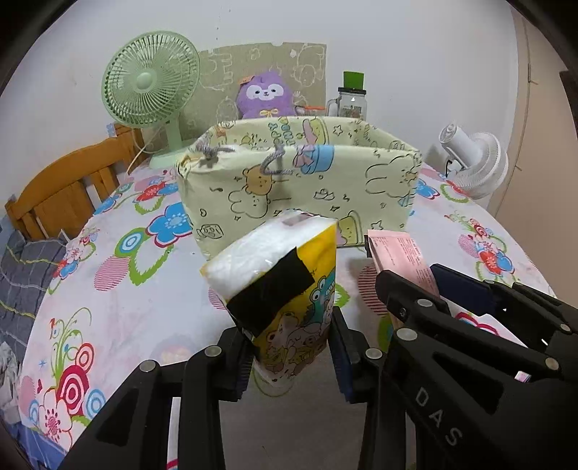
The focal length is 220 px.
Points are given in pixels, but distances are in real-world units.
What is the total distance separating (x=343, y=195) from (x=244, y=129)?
0.171 m

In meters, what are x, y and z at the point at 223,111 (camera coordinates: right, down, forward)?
(-0.192, -0.397, 0.517)

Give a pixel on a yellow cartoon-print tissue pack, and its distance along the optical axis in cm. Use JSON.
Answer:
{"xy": [279, 285], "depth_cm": 7.0}

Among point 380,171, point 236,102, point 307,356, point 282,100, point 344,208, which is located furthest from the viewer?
point 236,102

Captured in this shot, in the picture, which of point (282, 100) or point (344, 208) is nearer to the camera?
point (344, 208)

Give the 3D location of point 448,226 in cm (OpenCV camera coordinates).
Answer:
(20.5, -3.4, 23.5)

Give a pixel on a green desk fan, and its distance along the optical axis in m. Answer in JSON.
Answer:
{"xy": [152, 90], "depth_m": 0.269}

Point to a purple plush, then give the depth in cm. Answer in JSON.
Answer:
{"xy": [266, 95], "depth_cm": 43.1}

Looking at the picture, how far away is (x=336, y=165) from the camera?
145mm

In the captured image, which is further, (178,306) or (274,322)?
(178,306)

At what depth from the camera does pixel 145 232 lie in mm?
242

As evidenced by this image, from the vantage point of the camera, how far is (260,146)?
0.860 ft

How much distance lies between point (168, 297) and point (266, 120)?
0.751ft

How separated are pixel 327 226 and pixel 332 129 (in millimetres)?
236

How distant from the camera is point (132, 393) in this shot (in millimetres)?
49

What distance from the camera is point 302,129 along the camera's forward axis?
254mm

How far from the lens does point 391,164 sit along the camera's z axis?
0.146m

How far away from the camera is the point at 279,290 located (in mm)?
71

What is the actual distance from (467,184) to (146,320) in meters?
0.878

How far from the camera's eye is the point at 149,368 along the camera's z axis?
0.062m
